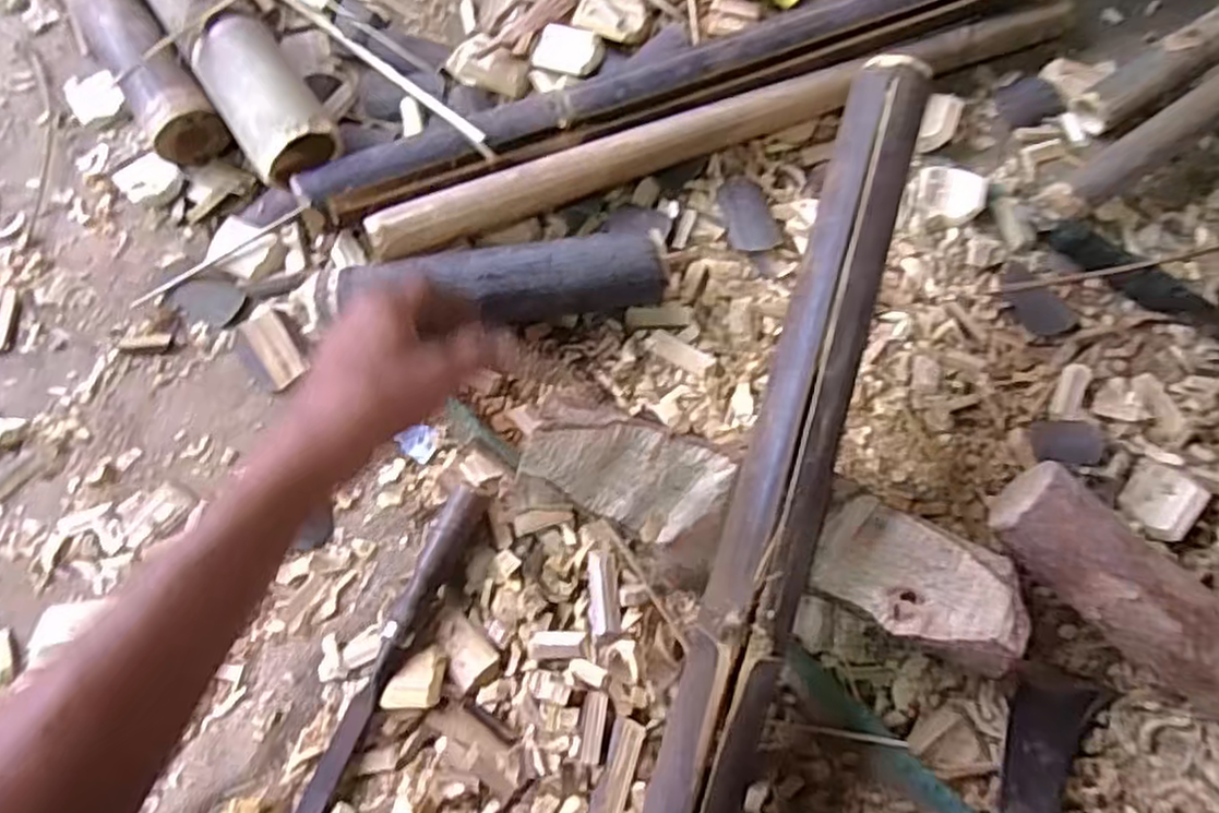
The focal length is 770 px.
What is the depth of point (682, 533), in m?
0.486
